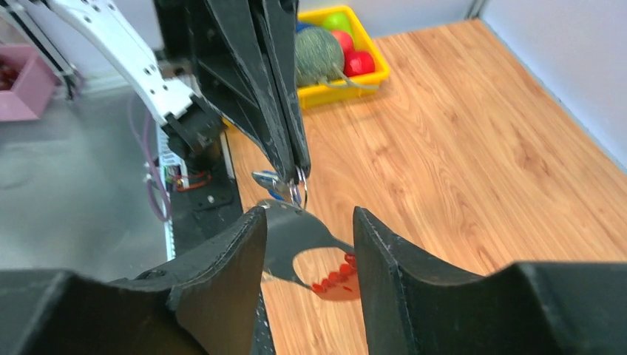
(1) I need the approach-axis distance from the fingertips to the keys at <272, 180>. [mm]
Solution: 25 mm
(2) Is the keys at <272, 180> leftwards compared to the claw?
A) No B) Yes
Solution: B
